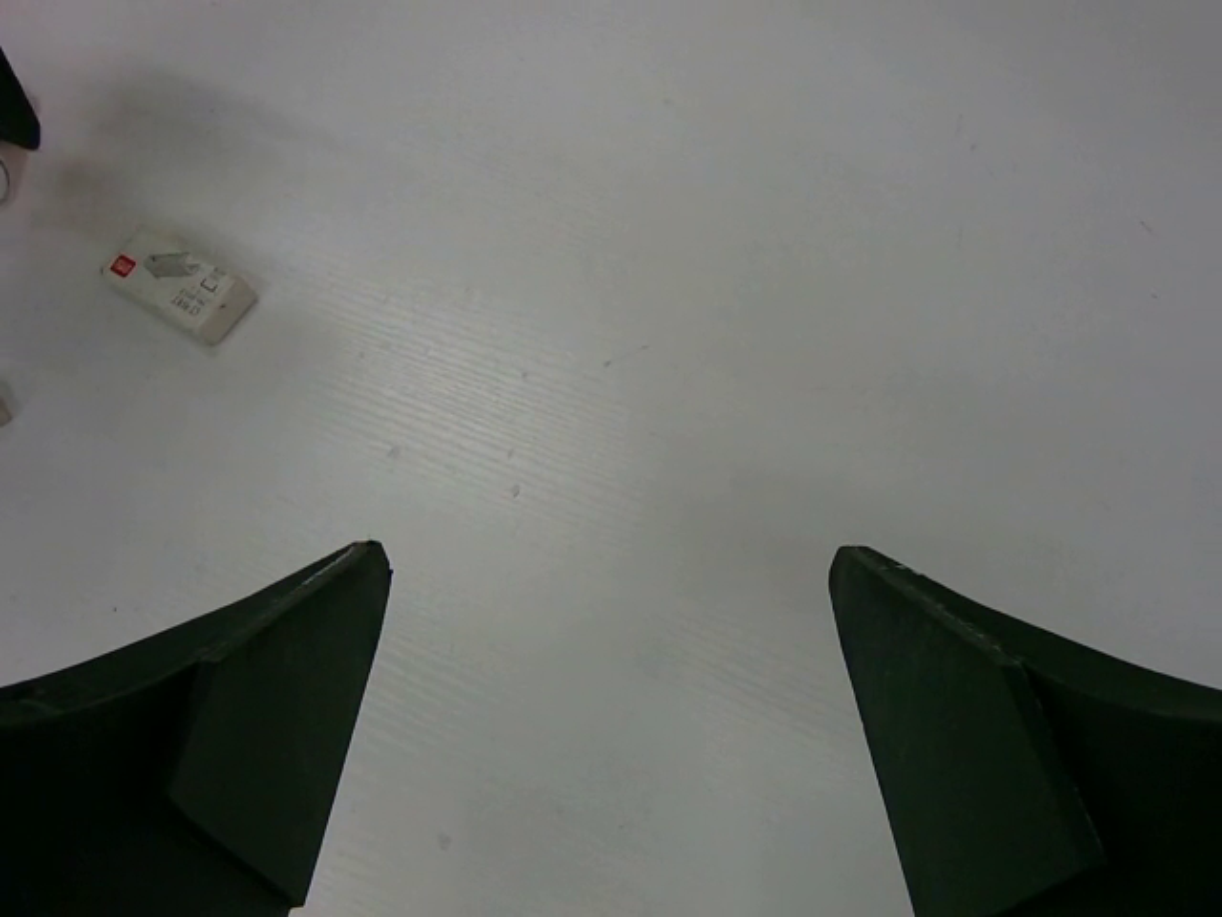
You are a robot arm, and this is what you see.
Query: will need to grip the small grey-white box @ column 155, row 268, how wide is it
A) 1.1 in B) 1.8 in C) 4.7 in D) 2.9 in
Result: A) 1.1 in
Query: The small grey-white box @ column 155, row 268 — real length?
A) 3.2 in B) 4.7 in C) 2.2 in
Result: C) 2.2 in
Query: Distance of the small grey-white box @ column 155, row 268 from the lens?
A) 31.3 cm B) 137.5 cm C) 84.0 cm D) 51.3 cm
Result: A) 31.3 cm
